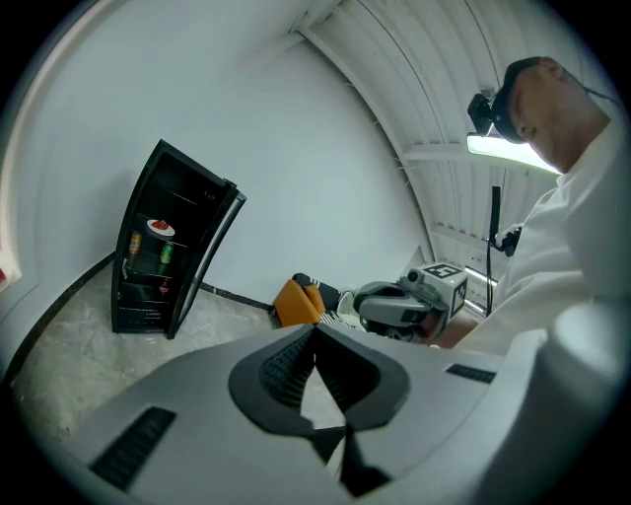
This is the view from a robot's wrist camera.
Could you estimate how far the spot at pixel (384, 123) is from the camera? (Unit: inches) 55.2 inches
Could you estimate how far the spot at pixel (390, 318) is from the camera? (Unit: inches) 6.6 inches
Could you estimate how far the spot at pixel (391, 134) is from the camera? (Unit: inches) 58.1 inches
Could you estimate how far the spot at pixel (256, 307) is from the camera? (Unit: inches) 65.7 inches
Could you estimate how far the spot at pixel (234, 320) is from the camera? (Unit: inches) 50.3 inches
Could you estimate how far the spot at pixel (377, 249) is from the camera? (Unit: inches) 85.6 inches
